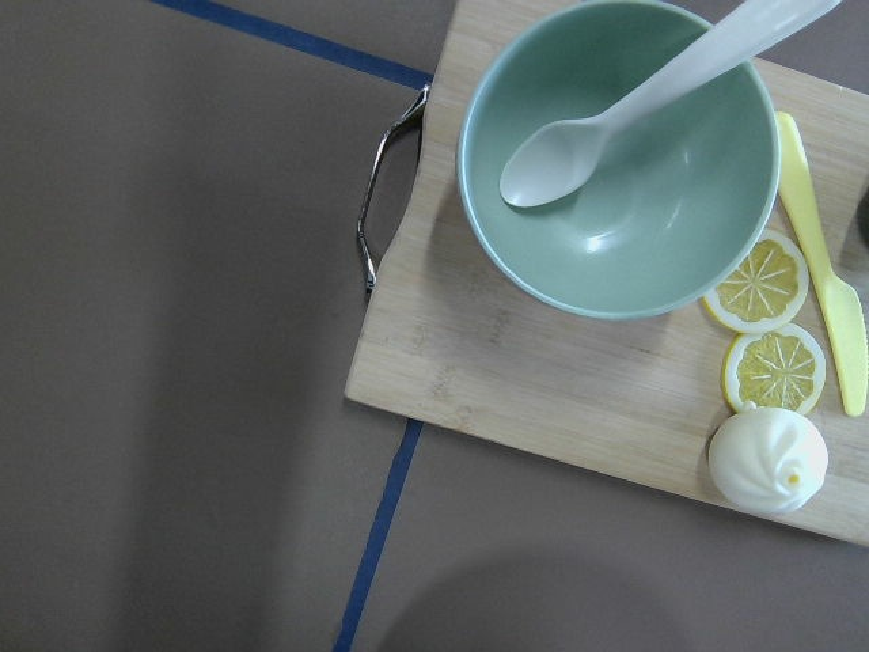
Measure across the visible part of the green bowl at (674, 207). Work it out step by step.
Physical size ≈ 13.5 cm
Edges: (507, 48), (729, 271)
Size in pixels = sqrt((729 - 507)^2 + (271 - 48)^2) = 315 px
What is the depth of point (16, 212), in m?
0.341
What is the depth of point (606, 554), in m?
0.367
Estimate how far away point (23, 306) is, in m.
0.345
